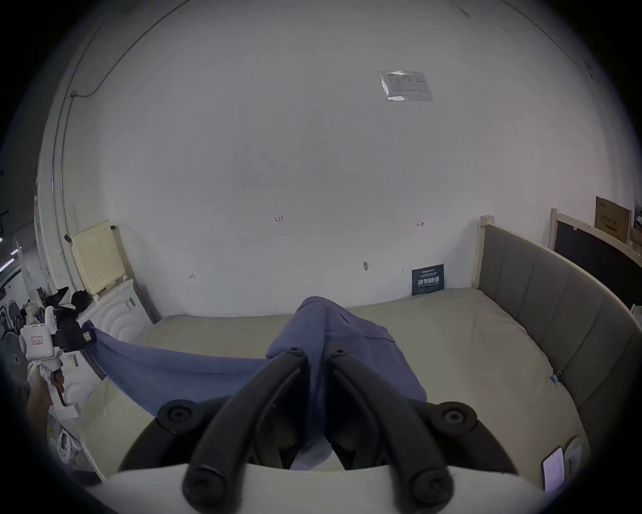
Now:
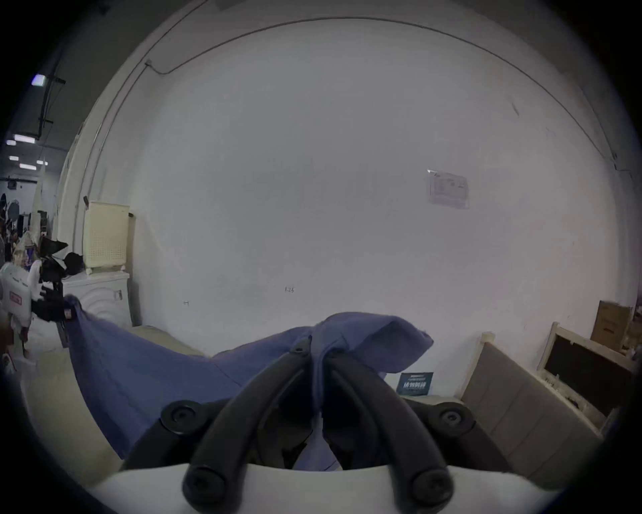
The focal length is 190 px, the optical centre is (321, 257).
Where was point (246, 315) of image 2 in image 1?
[249, 261]
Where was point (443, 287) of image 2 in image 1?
[427, 177]
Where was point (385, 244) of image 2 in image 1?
[357, 147]
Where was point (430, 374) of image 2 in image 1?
[441, 267]
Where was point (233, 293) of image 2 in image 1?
[229, 246]
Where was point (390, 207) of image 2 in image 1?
[351, 113]
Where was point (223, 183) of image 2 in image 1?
[185, 152]
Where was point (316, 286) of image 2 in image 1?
[303, 207]
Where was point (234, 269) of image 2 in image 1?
[222, 223]
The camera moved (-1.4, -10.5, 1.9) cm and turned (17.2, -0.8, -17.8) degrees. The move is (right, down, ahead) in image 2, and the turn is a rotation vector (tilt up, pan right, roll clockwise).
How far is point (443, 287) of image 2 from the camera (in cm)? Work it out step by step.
In image 1: (427, 177)
Lens distortion: too large to triangulate
Depth ≈ 70.6 cm
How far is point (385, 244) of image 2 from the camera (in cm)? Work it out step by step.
In image 1: (357, 147)
Lens distortion: too large to triangulate
Depth ≈ 74.7 cm
